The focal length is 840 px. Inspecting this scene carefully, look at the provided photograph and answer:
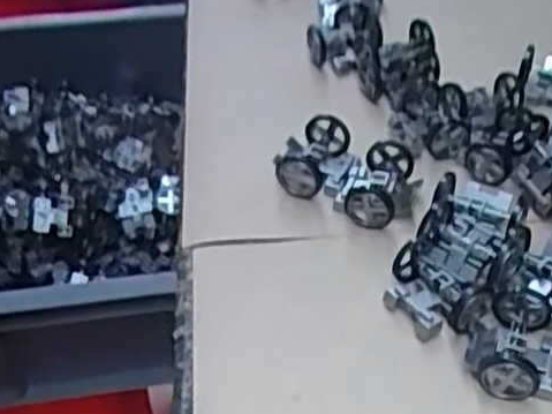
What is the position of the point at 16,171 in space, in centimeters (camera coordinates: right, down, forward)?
(-23.0, -3.1, 77.5)

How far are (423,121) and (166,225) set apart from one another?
0.31m

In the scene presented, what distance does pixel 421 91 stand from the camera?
53.3 centimetres

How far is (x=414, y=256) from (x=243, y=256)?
3.66 inches

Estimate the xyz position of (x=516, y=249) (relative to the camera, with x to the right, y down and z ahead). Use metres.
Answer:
(0.118, 0.021, 0.404)

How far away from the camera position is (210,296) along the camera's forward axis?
43.0cm

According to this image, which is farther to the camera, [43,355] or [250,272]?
[43,355]

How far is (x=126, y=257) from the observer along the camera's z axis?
29.38 inches

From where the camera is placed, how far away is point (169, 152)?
831 mm

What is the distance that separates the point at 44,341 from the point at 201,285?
265 mm

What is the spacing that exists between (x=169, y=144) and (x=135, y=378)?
267mm

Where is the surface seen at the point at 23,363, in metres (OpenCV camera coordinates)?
(-0.196, 0.122, 0.661)

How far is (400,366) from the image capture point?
387 mm

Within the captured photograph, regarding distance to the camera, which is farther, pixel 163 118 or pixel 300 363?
pixel 163 118

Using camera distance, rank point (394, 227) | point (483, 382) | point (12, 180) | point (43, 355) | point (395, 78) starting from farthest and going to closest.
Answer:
point (12, 180) > point (43, 355) > point (395, 78) > point (394, 227) > point (483, 382)

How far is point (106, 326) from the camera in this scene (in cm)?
64.3

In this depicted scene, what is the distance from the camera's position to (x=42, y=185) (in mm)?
748

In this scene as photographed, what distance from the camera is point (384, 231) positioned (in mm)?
460

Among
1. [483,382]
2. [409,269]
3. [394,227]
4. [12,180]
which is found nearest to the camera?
[483,382]

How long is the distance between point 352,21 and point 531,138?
18.4cm

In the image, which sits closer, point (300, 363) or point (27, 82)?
point (300, 363)

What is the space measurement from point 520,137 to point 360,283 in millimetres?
127

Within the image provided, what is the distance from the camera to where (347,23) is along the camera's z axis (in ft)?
1.96
